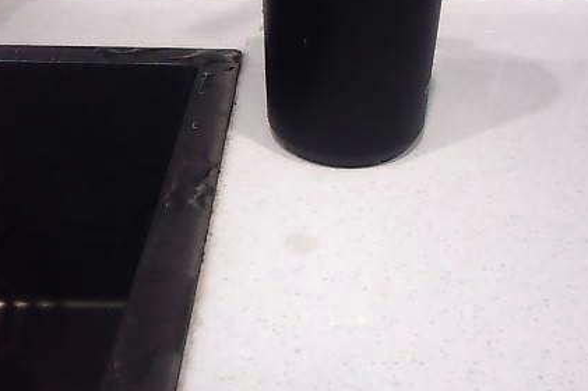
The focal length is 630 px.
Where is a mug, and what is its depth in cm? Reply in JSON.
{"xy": [355, 23], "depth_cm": 27.0}
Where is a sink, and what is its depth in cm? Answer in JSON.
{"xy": [27, 240], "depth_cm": 47.0}
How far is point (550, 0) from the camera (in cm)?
49.9
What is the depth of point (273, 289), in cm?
25.0
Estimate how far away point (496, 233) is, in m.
0.28
